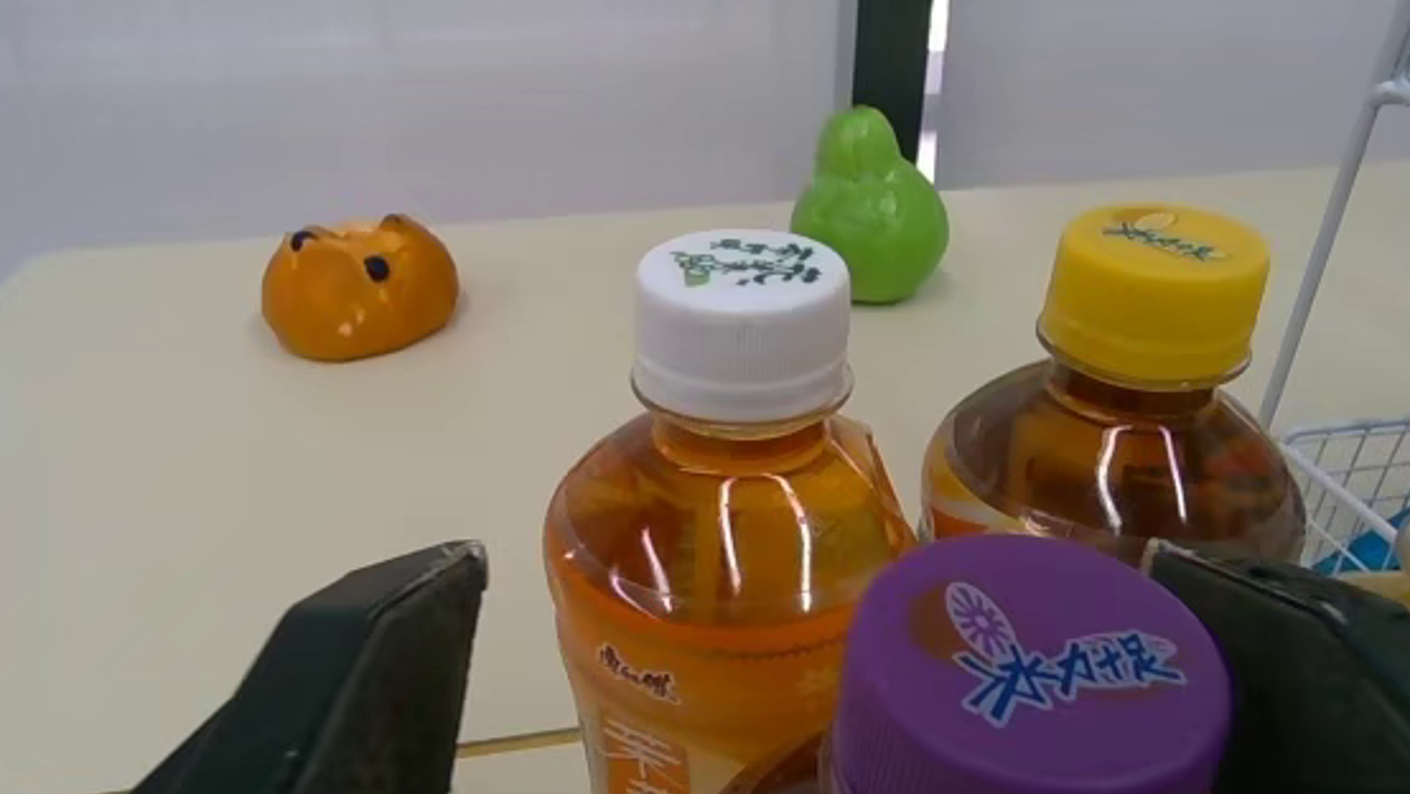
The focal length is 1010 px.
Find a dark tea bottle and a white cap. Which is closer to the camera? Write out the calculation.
Dark tea bottle: pixel (1113, 444), depth ~ 15.3 cm
White cap: pixel (739, 309), depth ~ 12.6 cm
Depths: 12.6 < 15.3
Closer to the camera: white cap
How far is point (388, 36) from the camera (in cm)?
63.8
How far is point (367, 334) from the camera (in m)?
0.430
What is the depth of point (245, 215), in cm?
67.4
